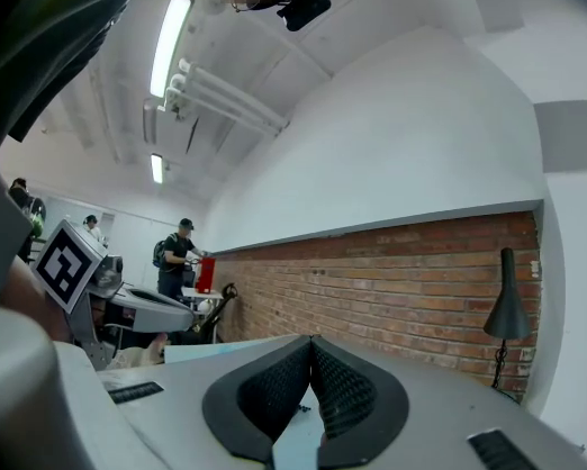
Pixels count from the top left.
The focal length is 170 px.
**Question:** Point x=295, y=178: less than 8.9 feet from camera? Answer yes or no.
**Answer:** yes

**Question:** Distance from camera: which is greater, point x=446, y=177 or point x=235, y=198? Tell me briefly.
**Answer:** My answer is point x=235, y=198.

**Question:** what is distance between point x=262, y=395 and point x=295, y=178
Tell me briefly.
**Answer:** Roughly 4.4 feet.

